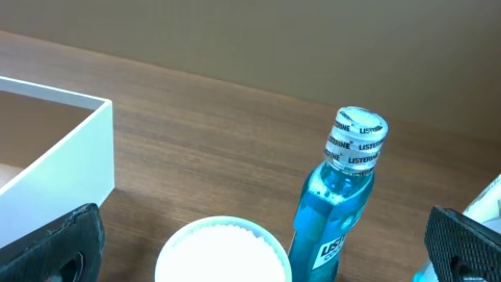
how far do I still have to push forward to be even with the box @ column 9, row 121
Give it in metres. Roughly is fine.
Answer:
about 0.20 m
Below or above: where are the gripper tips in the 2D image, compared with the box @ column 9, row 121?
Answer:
below
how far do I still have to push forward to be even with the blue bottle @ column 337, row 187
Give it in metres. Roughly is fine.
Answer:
about 0.09 m
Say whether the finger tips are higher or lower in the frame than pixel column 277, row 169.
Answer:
lower
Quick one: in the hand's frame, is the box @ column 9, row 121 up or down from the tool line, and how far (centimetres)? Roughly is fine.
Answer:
8 cm down
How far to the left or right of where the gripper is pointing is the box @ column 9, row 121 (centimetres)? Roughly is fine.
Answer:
25 cm to the left
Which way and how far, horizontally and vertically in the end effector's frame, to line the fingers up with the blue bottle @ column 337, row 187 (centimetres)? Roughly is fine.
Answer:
4 cm to the right, 6 cm down
